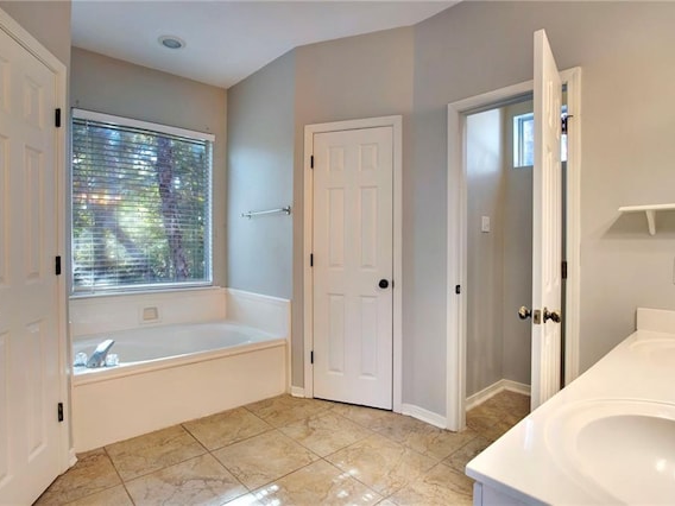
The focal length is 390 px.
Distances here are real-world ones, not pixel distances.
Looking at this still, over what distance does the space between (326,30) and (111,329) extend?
2.76m

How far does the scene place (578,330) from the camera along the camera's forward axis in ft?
5.92

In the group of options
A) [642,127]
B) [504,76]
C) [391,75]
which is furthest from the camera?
[391,75]

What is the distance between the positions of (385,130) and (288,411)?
2.02 meters

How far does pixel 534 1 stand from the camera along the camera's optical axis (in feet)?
6.55

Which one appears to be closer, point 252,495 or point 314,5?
point 252,495

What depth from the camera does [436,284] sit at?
2451mm

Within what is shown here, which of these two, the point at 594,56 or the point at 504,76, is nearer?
the point at 594,56

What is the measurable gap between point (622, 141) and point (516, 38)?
82 centimetres

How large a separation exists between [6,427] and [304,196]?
205 cm

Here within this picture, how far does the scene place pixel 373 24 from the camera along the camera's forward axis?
2.56 m

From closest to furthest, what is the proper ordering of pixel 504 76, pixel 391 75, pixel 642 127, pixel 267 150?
1. pixel 642 127
2. pixel 504 76
3. pixel 391 75
4. pixel 267 150

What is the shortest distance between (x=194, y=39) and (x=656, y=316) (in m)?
3.18

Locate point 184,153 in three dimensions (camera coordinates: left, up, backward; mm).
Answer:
(1383, 898, -3512)

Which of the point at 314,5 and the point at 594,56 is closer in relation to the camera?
the point at 594,56

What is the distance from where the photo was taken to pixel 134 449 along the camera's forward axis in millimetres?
2138

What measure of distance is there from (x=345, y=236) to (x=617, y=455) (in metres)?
2.10

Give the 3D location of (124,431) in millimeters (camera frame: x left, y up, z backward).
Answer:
(1233, -1033, -2238)

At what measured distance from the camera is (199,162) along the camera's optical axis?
3.61 m

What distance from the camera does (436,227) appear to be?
245cm

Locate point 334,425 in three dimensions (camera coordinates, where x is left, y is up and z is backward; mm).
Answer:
(20, -1084, -2441)

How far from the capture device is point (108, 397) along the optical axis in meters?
2.19

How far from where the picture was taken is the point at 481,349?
115 inches
